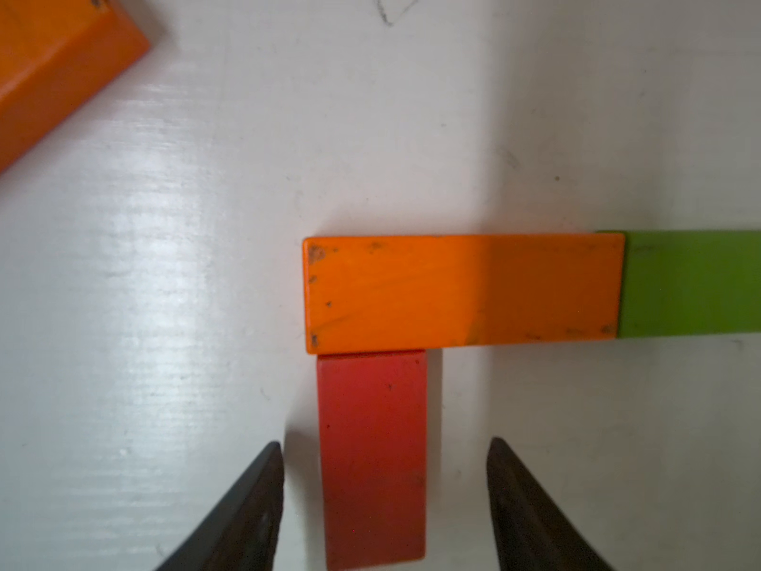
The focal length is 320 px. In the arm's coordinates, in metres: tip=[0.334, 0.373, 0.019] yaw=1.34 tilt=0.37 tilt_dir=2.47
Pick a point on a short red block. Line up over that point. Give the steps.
Short red block: at (371, 459)
Spot straight below the gripper: (378, 462)
Gap right in the image ≈ -0.002 m
Gap up in the image ≈ 0.006 m
Image right, in the arm's axes = (cos(yaw), sin(yaw)) = (cos(1.34), sin(1.34)) = (0.229, 0.973)
Image up, in the arm's axes = (-sin(yaw), cos(yaw)) = (-0.973, 0.229)
Move = gap right × image right + gap up × image up = -0.002 × (0.229, 0.973) + 0.006 × (-0.973, 0.229) = (-0.006, -0.001) m
Goal = tip + move = (0.334, 0.373) + (-0.006, -0.001) = (0.328, 0.372) m
Distance to move = √((-0.006)² + (-0.001)²) = 0.006 m
Already lined up (within 0.02 m)? 0.006 < 0.02, so yes
